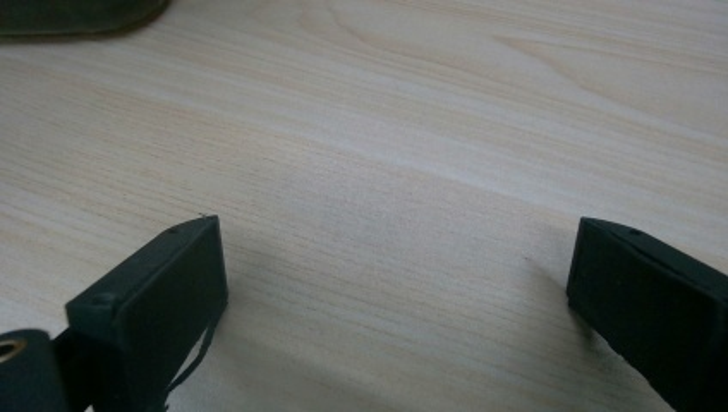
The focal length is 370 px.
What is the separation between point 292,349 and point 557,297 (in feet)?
0.232

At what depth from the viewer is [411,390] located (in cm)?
8.8

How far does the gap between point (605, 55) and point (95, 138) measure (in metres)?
0.188

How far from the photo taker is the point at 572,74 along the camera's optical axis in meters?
0.138

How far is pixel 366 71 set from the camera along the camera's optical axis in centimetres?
13.8

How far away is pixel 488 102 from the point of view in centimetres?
13.2

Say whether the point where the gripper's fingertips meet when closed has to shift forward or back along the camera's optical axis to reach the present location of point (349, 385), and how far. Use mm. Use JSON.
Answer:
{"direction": "back", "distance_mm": 24}

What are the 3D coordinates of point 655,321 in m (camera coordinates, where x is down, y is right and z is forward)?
(0.021, 0.053, 0.067)

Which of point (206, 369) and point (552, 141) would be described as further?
point (552, 141)

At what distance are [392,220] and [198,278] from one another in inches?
2.20

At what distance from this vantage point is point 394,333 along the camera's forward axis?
0.094 m

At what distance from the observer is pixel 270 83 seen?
0.442 ft

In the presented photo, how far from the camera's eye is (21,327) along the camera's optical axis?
0.094 m

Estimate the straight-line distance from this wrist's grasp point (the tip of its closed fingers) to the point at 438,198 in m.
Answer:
0.018

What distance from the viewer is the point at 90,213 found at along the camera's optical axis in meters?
0.110

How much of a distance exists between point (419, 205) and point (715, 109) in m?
0.115

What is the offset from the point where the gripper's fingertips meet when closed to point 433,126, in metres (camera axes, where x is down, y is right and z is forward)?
(-0.036, 0.015, 0.014)

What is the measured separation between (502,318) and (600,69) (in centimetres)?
10.6

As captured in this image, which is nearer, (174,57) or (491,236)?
(491,236)

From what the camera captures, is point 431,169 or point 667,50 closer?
point 431,169

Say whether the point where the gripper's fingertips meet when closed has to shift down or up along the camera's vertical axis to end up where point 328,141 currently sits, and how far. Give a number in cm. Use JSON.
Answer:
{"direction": "up", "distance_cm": 3.0}

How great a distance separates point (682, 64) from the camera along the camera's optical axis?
0.141 m

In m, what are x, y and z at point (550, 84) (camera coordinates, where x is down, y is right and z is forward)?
(-0.045, 0.069, 0.136)

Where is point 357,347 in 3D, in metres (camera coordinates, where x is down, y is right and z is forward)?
(0.035, -0.001, 0.093)

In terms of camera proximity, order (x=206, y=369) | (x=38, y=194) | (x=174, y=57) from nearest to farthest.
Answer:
(x=206, y=369), (x=38, y=194), (x=174, y=57)

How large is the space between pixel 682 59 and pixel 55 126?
0.754ft

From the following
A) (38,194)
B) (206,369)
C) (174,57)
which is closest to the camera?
(206,369)
